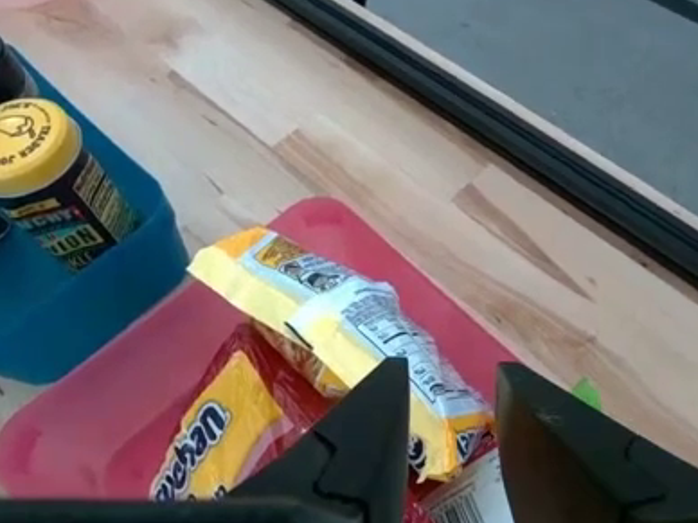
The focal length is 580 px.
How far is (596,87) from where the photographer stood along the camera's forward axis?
1.55m

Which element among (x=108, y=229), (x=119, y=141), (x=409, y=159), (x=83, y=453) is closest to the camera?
(x=83, y=453)

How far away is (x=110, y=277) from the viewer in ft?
1.00

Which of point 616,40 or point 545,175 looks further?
point 616,40

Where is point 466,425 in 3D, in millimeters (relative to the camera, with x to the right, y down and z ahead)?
(38, 53, 186)

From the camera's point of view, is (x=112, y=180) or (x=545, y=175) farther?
(x=545, y=175)

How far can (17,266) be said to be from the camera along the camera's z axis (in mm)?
375

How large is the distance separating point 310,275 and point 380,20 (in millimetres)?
292

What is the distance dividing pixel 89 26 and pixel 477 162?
1.073 ft

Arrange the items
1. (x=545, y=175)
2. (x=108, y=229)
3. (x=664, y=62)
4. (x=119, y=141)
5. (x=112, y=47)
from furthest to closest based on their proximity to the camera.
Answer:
(x=664, y=62)
(x=112, y=47)
(x=119, y=141)
(x=545, y=175)
(x=108, y=229)

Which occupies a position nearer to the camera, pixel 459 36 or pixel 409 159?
pixel 409 159

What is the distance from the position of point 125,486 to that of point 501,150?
0.965ft

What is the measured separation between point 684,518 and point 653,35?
1.92 m

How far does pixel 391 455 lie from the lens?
0.246 feet

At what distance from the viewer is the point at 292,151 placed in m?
0.40

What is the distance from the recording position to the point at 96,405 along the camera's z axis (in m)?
0.28

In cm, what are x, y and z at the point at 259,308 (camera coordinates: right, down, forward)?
(-3.1, 1.7, 20.8)

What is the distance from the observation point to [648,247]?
327 mm

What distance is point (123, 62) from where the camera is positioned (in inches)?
18.03

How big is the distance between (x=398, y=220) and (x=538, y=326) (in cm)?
10.7

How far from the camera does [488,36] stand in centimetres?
169.3

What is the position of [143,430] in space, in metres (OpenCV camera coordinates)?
(-0.107, 0.089, 0.313)

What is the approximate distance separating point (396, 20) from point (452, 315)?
5.519 ft
